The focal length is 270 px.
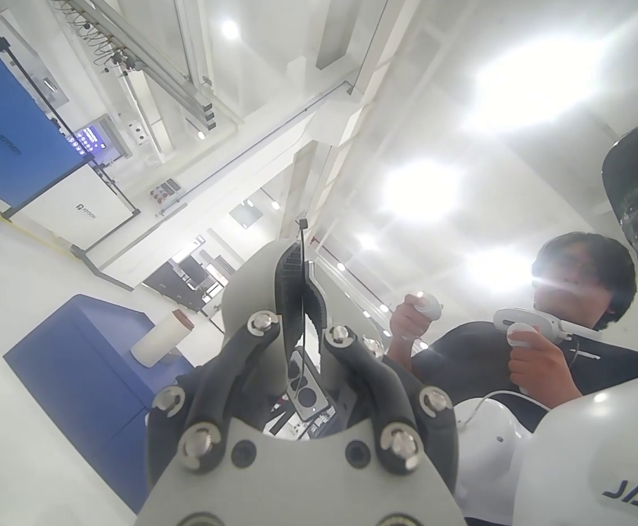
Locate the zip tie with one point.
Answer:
(305, 224)

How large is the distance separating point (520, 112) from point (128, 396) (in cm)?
787.2

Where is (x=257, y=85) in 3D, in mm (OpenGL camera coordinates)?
(-1487, 4290, -6386)

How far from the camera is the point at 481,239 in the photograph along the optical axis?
7.655m

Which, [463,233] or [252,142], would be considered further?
[463,233]

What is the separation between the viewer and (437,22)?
5.419m

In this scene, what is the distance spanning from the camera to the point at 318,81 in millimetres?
5735

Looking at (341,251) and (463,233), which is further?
(341,251)

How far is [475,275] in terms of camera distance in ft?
27.278

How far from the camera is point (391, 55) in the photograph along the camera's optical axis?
5.603 metres

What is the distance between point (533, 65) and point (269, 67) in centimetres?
543.7

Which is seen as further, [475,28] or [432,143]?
[432,143]

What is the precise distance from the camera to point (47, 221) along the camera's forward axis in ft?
10.011

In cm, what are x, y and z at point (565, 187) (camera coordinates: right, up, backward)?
(560.9, 171.6, -606.6)

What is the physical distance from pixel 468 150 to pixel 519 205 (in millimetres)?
1877

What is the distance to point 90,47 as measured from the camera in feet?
17.148

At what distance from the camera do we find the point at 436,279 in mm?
9110

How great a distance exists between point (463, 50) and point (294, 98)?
3.702 m
